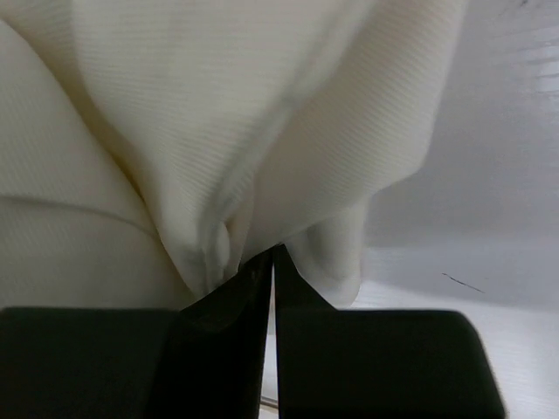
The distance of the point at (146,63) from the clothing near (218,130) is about 1in.
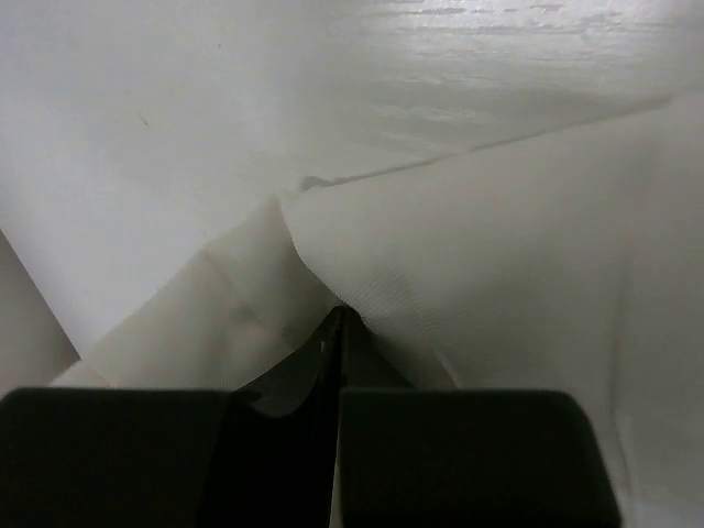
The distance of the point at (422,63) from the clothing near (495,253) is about 2in.
